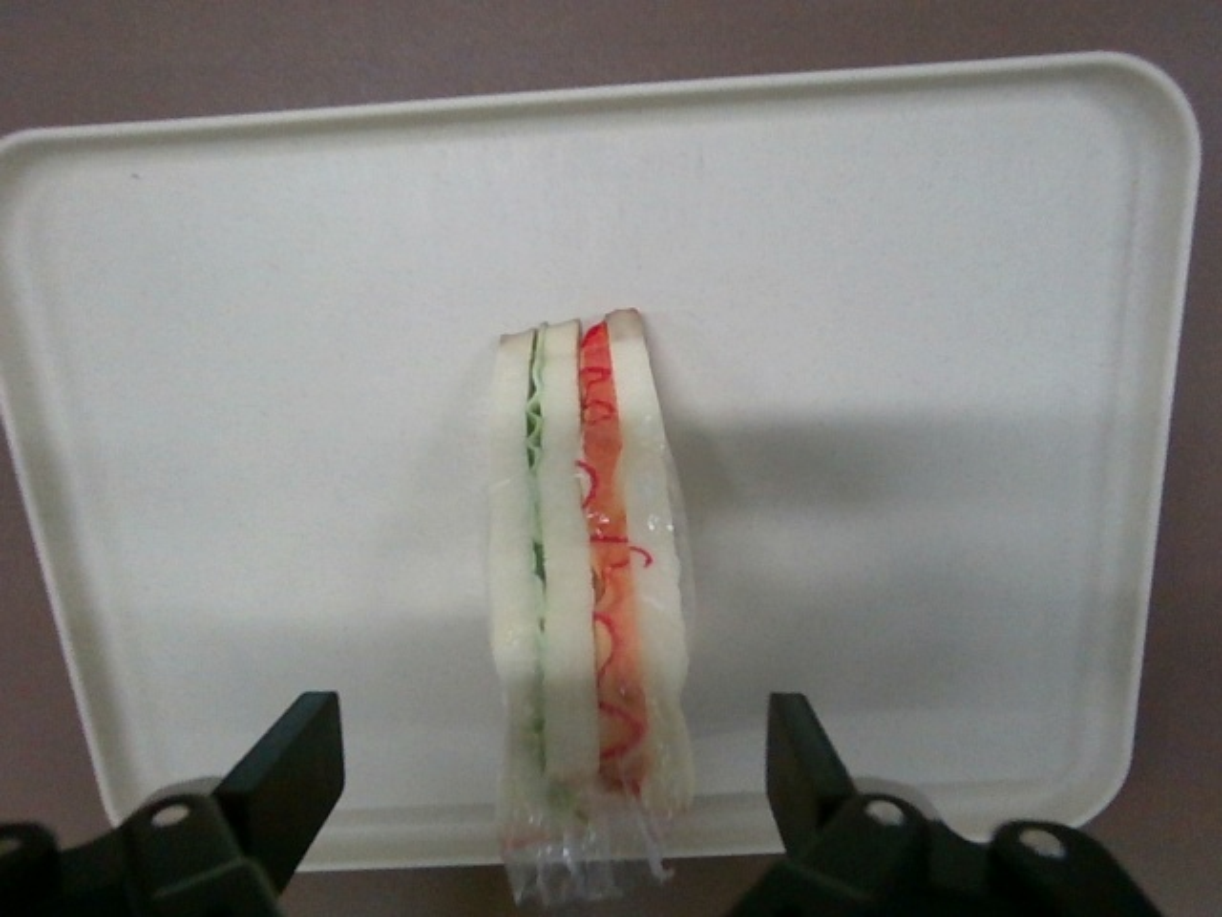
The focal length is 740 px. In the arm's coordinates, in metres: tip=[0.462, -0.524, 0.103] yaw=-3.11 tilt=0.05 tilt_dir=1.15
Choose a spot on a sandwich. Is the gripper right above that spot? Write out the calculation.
Sandwich: at (583, 595)
Spot straight below the gripper: (564, 684)
Gap right in the image ≈ 0.005 m
Gap up in the image ≈ 0.017 m
Image right, in the arm's axes = (cos(yaw), sin(yaw)) = (cos(-3.11), sin(-3.11)) = (-1.000, -0.032)
Image up, in the arm's axes = (-sin(yaw), cos(yaw)) = (0.032, -1.000)
Move = gap right × image right + gap up × image up = 0.005 × (-1.000, -0.032) + 0.017 × (0.032, -1.000) = (-0.004, -0.017) m
New position = tip + move = (0.462, -0.524) + (-0.004, -0.017) = (0.458, -0.541) m
Length of the move = √((-0.004)² + (-0.017)²) = 0.017 m
Lined up (within 0.02 m)? 0.017 < 0.02, so yes
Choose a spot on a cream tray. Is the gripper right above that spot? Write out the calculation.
Cream tray: at (917, 383)
Spot straight below the gripper: (564, 684)
Gap right in the image ≈ 0.111 m
Gap up in the image ≈ 0.062 m
Image right, in the arm's axes = (cos(yaw), sin(yaw)) = (cos(-3.11), sin(-3.11)) = (-1.000, -0.032)
Image up, in the arm's axes = (-sin(yaw), cos(yaw)) = (0.032, -1.000)
Move = gap right × image right + gap up × image up = 0.111 × (-1.000, -0.032) + 0.062 × (0.032, -1.000) = (-0.109, -0.066) m
New position = tip + move = (0.462, -0.524) + (-0.109, -0.066) = (0.353, -0.590) m
Length of the move = √((-0.109)² + (-0.066)²) = 0.127 m
Lined up (within 0.02 m)? 0.127 ≥ 0.02, so no
